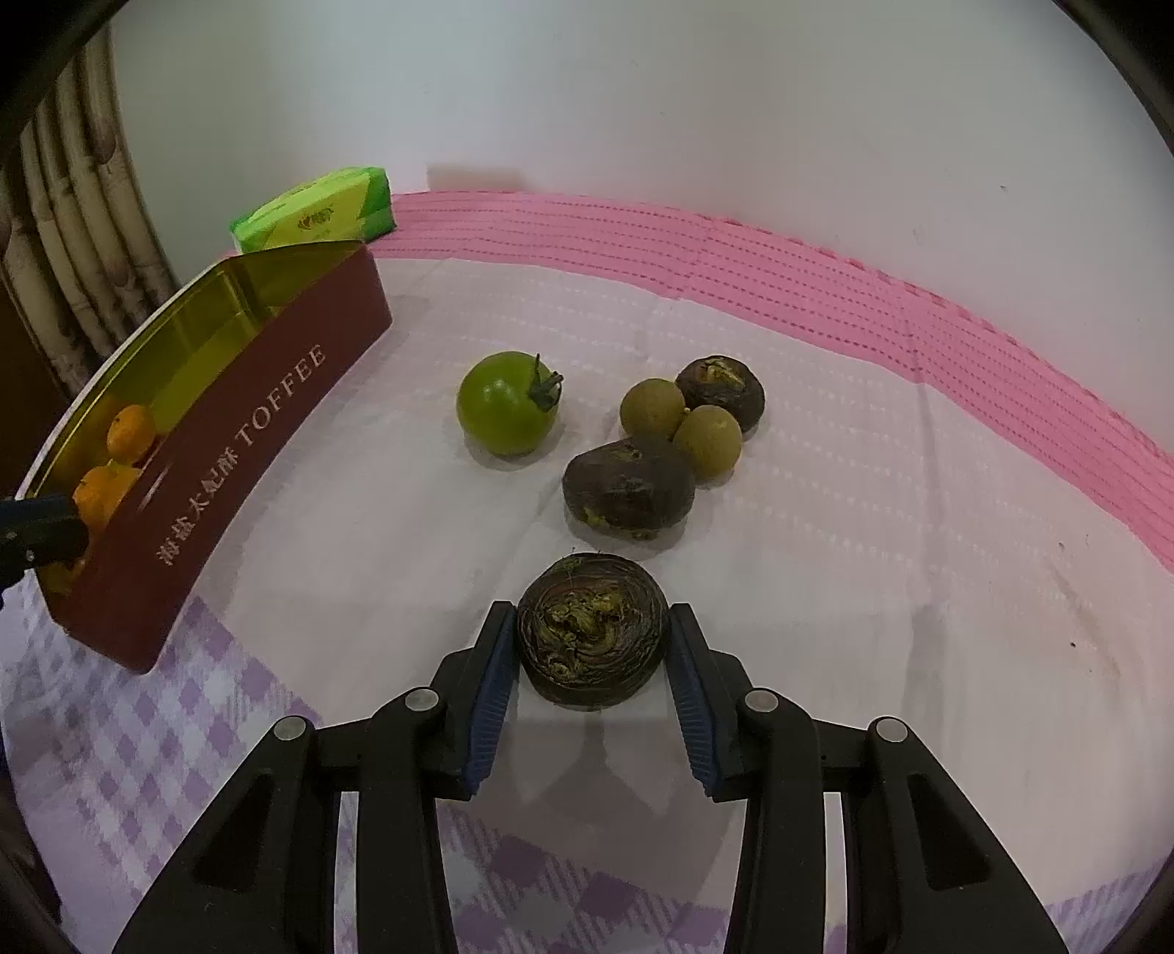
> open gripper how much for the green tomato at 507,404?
For the green tomato at 507,404, the width is 3.5 cm.
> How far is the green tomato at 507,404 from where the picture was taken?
In this image, the depth of the green tomato at 507,404 is roughly 14.6 cm.
